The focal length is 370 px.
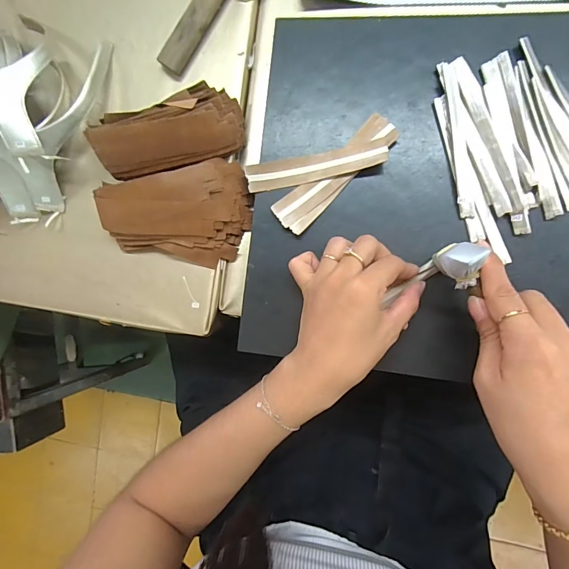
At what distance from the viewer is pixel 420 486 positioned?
0.368 metres

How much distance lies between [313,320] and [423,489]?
0.230 meters

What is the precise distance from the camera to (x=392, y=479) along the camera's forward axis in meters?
0.359

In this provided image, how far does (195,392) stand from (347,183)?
371 millimetres

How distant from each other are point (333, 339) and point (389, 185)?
14.8cm

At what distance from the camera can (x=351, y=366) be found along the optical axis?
0.265 metres

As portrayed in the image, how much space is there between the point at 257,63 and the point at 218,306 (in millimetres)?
242

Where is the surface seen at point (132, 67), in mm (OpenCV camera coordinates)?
(-154, -218, 371)

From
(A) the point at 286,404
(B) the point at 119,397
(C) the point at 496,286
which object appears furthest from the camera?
(B) the point at 119,397

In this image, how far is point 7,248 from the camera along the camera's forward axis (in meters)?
0.397

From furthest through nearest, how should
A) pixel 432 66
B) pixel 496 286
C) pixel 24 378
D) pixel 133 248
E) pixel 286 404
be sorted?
pixel 24 378, pixel 133 248, pixel 432 66, pixel 286 404, pixel 496 286

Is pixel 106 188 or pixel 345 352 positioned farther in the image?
pixel 106 188

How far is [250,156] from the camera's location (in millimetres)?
369

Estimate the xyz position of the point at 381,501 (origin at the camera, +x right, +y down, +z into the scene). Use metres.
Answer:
(0.093, 0.208, 0.347)

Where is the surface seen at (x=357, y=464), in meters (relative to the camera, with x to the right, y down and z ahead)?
(0.074, 0.183, 0.371)

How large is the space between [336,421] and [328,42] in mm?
368

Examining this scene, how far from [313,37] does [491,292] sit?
0.262 m

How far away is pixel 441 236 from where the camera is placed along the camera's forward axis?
312 mm

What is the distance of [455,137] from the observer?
303 millimetres

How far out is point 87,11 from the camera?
0.379m

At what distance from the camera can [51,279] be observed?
0.394m

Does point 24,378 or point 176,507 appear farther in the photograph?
point 24,378

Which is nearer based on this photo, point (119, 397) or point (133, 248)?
point (133, 248)
